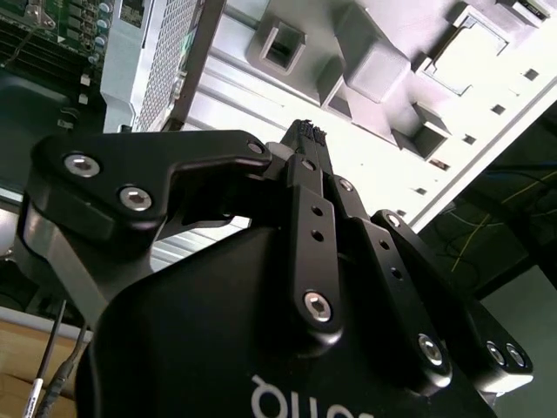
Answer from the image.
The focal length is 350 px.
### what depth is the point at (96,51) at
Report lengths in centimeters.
31.3

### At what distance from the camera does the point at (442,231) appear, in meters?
1.549

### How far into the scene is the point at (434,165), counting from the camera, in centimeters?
40.3

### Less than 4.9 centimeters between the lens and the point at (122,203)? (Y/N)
N

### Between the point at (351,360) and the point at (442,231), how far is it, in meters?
1.649

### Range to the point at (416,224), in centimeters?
45.9

